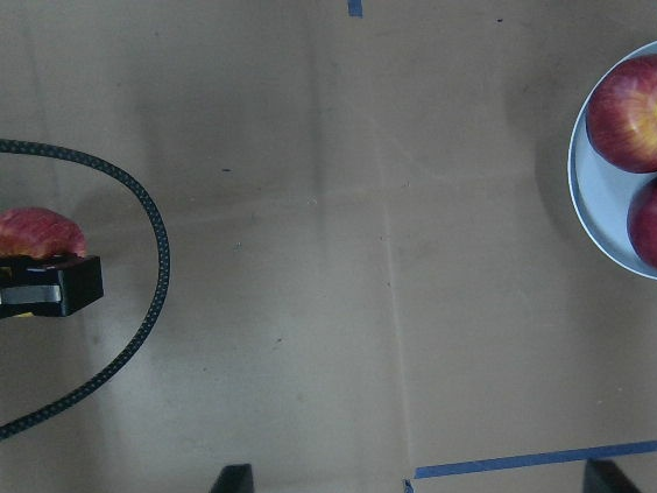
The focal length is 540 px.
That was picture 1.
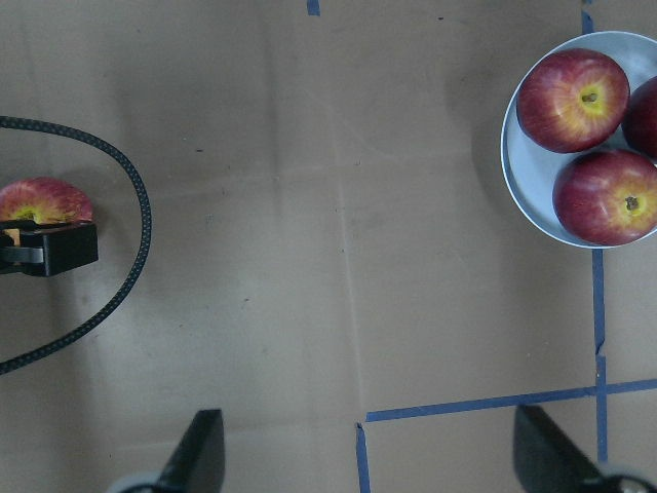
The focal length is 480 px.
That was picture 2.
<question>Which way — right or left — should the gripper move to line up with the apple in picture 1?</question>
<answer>right</answer>
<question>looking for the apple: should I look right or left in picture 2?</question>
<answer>right</answer>
